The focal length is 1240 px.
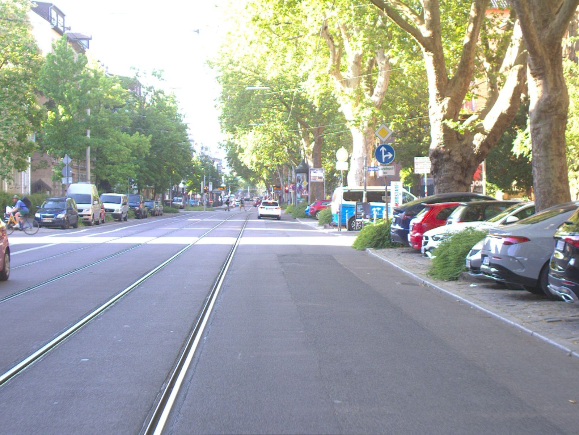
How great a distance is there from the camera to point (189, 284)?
21.8 metres

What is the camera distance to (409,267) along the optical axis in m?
28.3

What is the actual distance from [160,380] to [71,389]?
2.49 ft

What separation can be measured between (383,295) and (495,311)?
124 inches

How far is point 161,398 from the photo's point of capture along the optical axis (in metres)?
9.51

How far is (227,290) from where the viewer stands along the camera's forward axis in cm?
2088

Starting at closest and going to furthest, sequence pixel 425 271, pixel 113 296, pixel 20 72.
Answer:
pixel 113 296 → pixel 425 271 → pixel 20 72

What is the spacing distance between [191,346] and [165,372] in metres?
1.98

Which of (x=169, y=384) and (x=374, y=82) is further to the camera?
(x=374, y=82)

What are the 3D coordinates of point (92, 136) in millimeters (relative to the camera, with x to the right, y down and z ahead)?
(-10737, -4380, 67531)

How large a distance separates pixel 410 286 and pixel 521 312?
5713 mm

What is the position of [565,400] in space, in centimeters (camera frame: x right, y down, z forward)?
(221, 145, 995)

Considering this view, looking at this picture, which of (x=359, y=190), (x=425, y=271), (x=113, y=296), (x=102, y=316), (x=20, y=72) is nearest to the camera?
(x=102, y=316)

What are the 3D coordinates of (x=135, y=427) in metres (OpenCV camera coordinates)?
(-1.04, 1.41, 8.39)

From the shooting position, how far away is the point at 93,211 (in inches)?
2759

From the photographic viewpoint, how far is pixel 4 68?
70.5 m

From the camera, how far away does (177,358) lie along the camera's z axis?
11779 millimetres

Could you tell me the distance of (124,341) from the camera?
13.3 m

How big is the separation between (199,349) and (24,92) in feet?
194

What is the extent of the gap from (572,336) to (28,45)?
193ft

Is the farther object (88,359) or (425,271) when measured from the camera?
(425,271)

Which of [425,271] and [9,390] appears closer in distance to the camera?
[9,390]

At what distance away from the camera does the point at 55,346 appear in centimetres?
1299
